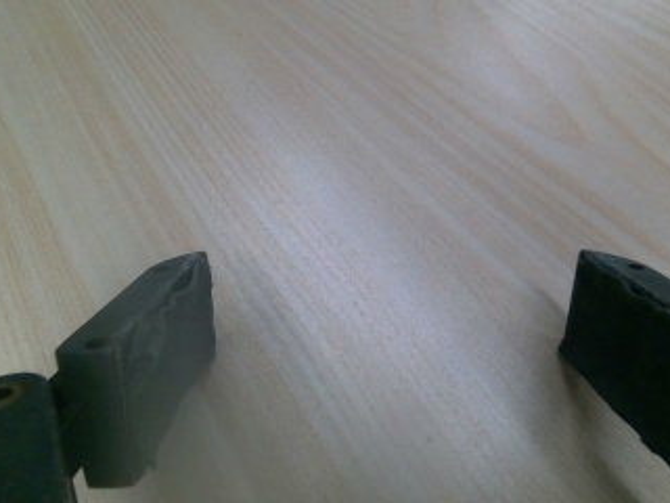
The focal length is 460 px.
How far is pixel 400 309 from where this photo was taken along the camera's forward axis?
4.19 inches

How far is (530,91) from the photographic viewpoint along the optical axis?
138mm

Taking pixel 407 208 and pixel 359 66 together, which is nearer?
pixel 407 208

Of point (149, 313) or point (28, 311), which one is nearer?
point (149, 313)

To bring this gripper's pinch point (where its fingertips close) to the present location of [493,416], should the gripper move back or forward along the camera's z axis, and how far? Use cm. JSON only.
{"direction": "back", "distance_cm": 1.8}

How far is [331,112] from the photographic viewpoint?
137 millimetres

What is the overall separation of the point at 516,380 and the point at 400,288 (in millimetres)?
33

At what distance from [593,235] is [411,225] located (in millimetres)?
47

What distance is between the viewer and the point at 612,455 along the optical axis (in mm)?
90

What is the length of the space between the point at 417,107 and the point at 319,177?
39 mm

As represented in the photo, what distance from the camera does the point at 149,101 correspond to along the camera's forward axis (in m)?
0.14

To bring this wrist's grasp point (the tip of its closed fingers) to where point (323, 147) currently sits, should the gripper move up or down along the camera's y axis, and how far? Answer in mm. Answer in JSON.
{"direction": "up", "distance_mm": 38}

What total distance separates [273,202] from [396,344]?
1.96 inches

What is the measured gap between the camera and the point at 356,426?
3.72 inches

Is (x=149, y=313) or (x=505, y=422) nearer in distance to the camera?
(x=149, y=313)

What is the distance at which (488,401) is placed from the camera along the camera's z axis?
96 mm

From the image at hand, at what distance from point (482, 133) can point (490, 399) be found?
0.07 m

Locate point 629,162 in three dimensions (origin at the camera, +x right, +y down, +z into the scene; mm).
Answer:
(83, -25, 124)

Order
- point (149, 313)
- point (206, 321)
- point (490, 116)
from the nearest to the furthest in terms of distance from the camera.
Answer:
point (149, 313) → point (206, 321) → point (490, 116)

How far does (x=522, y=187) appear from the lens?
121 mm

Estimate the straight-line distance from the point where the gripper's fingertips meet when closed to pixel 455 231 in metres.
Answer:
0.02

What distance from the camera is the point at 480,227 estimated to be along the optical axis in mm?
116

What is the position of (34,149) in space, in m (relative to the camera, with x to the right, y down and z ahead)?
(-0.087, -0.029, 0.133)

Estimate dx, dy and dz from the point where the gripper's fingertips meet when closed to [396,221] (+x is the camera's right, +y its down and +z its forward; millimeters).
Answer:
(3, -16, 6)

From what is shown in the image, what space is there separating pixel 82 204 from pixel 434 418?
4.12 inches

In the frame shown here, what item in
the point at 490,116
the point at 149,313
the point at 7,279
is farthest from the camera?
the point at 490,116

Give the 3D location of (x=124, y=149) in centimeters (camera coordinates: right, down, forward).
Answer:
(-6.0, -2.9, 13.2)
